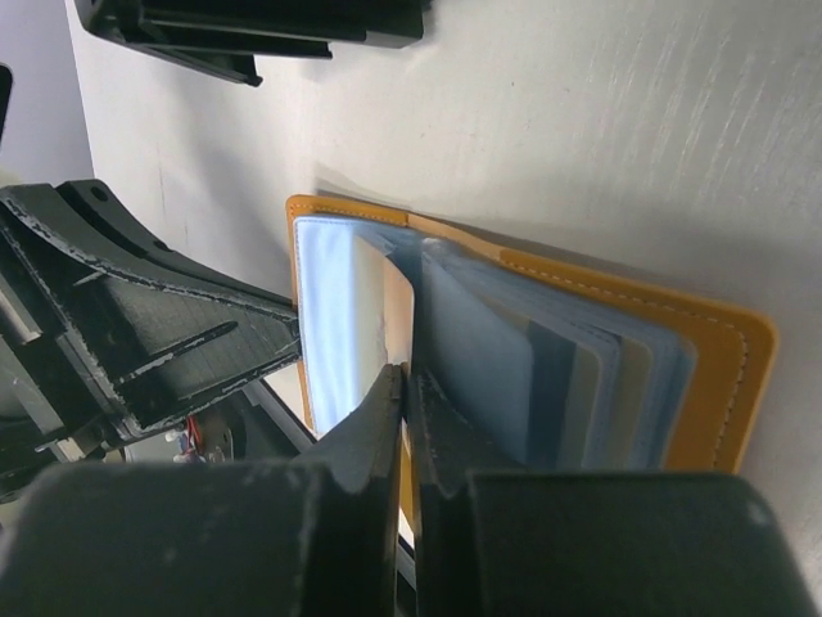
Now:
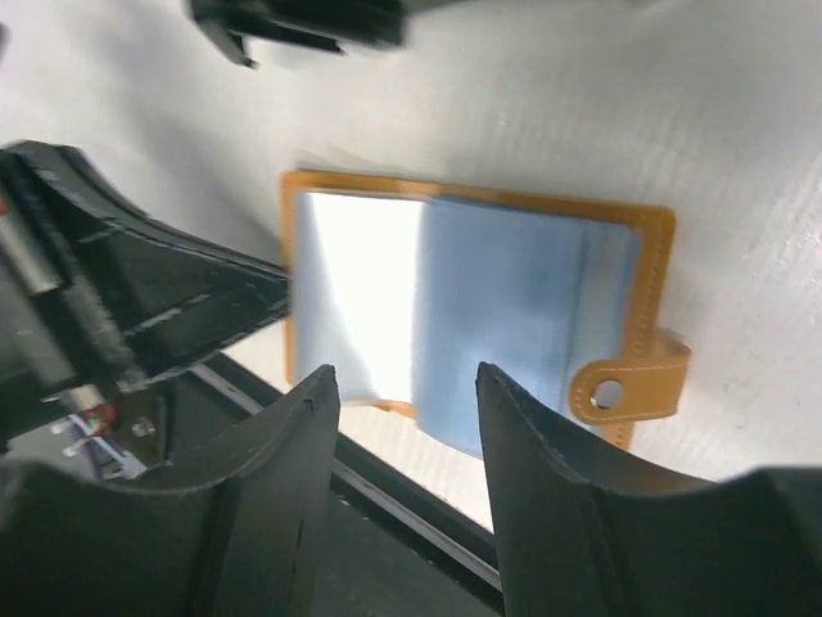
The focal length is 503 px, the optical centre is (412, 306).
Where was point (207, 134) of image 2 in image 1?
[248, 160]
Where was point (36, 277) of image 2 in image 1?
[24, 326]
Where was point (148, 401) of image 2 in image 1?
[221, 432]
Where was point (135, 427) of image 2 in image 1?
[210, 455]
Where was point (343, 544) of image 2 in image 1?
out of view
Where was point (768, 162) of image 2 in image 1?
out of view
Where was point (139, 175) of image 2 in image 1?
[202, 203]
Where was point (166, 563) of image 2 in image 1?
on the gripper
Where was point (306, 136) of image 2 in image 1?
[332, 161]
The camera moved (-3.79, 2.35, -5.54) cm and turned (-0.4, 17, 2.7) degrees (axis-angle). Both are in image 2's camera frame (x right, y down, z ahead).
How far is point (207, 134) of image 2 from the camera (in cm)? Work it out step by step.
Match in image 1: (248, 160)
Lens distortion: small
With the camera's turn undone = (248, 160) rotated by (0.4, -17, -2.7) degrees = (50, 145)
Disparity in x = 50 − 207 = -157 px
Pixels from centre = 50 − 412 = -362 px
Depth = (focal length × move right − pixels from centre × move ahead) / disparity = (503 × (-3.79) − (-362) × (-5.54)) / (-157) = (-1906.37 − 2005.48) / (-157) = -3911.85 / (-157) = 24.9 cm
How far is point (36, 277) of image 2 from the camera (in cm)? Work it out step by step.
Match in image 1: (24, 326)
Lens distortion: small
With the camera's turn undone = (24, 326) rotated by (0.4, -17, -2.7) degrees = (-294, 359)
Disparity in x = -294 − 36 = -330 px
Pixels from centre = -294 − 412 = -706 px
Depth = (focal length × move right − pixels from centre × move ahead) / disparity = (503 × (-3.79) − (-706) × (-5.54)) / (-330) = (-1906.37 − 3911.24) / (-330) = -5817.61 / (-330) = 17.6 cm
